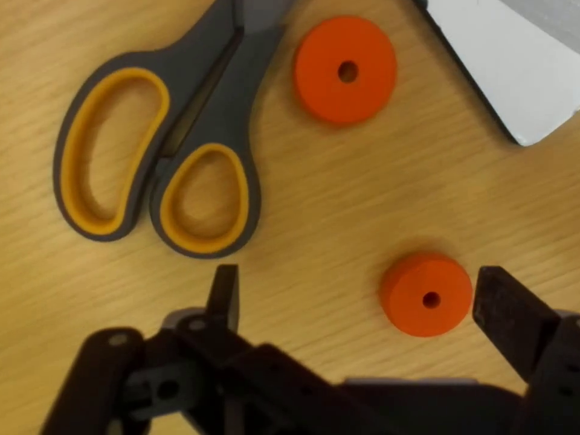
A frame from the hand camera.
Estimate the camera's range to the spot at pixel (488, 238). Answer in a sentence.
The depth at the spot at pixel (488, 238) is 18.5 centimetres.
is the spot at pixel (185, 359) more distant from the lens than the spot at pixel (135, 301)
No
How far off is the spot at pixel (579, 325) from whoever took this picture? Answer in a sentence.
The estimated depth of the spot at pixel (579, 325) from the camera is 11.7 centimetres.
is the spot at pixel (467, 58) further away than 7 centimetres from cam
Yes
